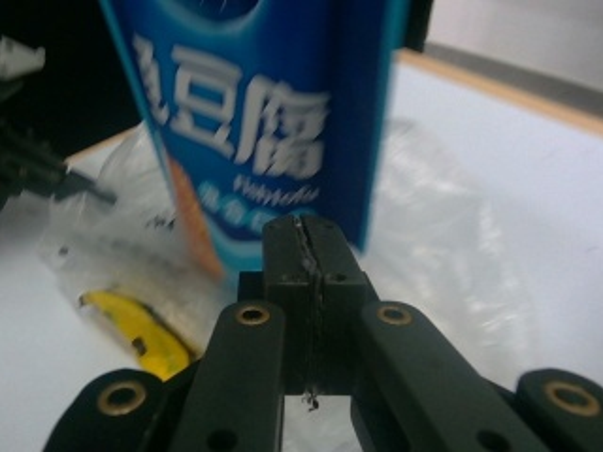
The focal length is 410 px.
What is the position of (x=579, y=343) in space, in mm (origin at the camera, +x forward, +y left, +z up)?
(247, -157, -67)

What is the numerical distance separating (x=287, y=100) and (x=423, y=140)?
0.27 meters

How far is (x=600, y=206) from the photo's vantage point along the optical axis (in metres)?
0.32

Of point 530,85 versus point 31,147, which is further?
point 530,85

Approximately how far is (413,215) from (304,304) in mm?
250

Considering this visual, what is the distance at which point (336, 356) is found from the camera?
7.9cm

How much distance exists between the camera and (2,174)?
0.881ft

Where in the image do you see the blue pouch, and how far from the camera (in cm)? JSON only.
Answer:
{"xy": [270, 121], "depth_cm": 15.1}

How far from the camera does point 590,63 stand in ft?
4.85

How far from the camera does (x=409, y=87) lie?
1.471 feet

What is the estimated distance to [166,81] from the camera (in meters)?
0.17

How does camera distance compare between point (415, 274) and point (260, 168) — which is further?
point (415, 274)

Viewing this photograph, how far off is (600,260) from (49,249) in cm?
38.9

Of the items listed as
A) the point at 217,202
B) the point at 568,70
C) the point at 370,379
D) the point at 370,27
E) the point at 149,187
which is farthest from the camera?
the point at 568,70

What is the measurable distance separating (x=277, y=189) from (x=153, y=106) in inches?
2.95

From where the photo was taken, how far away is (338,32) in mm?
128

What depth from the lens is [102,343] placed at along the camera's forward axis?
0.803ft

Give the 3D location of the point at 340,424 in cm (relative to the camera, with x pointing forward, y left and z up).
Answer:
(21.2, -1.9, -10.2)
